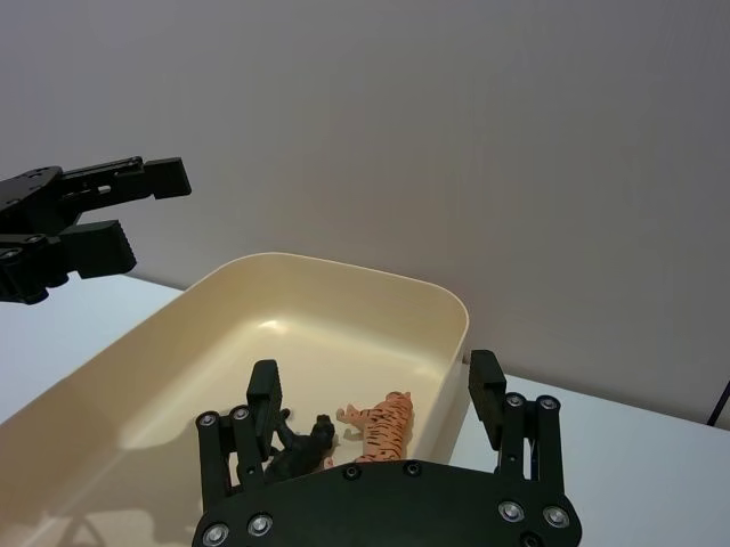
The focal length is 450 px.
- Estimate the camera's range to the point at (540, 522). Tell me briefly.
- The range from the camera to the point at (540, 522) is 0.102 m.
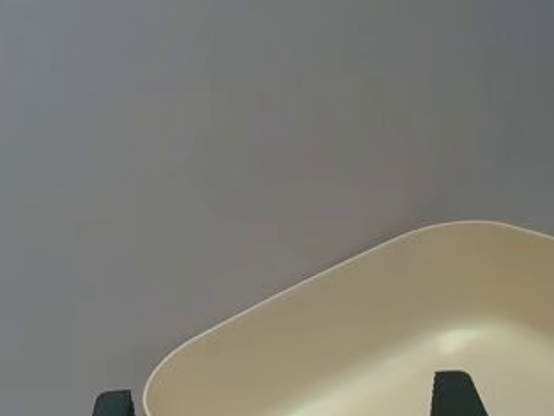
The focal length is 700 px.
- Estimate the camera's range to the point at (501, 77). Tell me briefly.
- The range from the camera to the point at (501, 77) is 0.476 m.
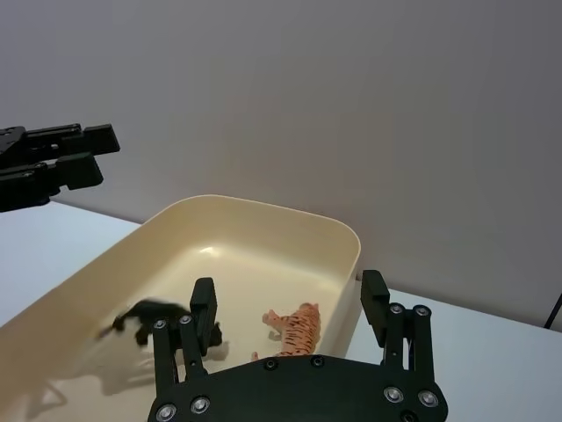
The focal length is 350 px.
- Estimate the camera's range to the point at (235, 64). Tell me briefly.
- The range from the camera to the point at (235, 64) is 0.333 m.
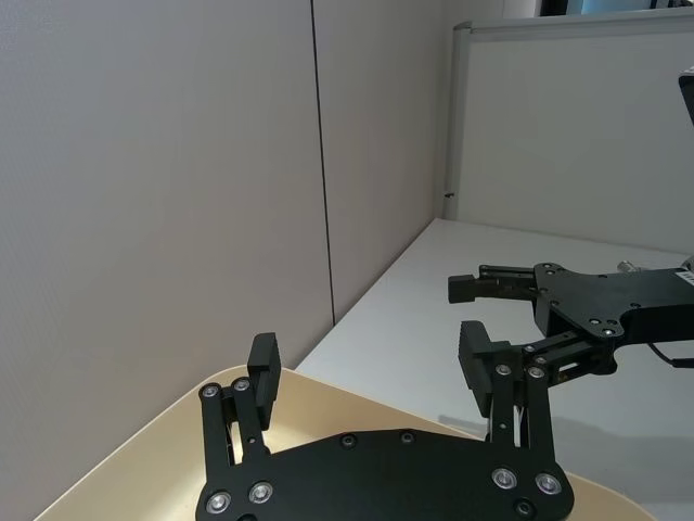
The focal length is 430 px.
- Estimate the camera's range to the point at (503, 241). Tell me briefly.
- The range from the camera to the point at (503, 241) is 0.846 m.
